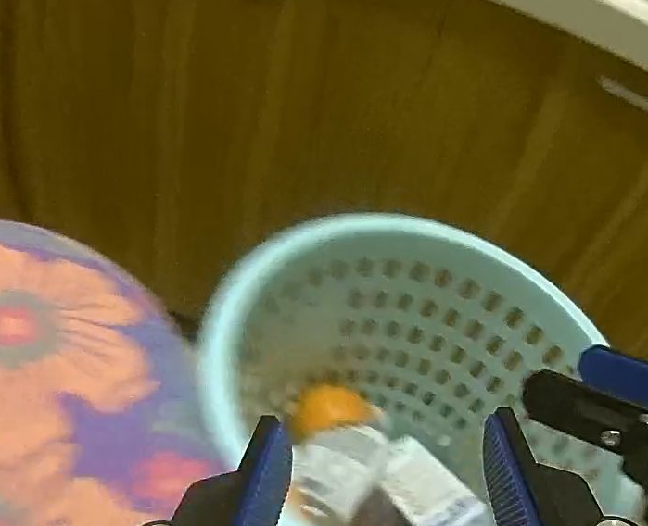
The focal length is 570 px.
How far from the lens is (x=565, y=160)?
630 millimetres

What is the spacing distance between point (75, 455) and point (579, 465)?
0.31 m

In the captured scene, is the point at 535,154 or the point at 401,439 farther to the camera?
the point at 535,154

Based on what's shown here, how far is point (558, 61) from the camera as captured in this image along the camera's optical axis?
55.2 cm

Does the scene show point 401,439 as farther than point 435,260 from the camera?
Yes

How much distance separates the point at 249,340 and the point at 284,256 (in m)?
0.06

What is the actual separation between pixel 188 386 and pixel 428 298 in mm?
251

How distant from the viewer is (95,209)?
34.77 inches

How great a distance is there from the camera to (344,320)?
1.447 feet

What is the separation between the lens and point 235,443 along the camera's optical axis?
254 mm

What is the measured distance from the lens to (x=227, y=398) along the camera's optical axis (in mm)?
272

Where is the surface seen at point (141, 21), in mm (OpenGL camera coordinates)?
(-235, 302, -647)

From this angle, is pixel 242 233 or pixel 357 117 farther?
pixel 242 233

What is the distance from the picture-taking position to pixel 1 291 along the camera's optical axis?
0.22m

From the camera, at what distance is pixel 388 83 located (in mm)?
629

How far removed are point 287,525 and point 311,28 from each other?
0.53m

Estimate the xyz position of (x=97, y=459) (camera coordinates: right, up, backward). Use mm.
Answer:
(-82, -68, -183)

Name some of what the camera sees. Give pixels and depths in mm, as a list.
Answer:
- white carton [437,499]: 419 mm
- light blue perforated trash basket [390,249]: 406 mm
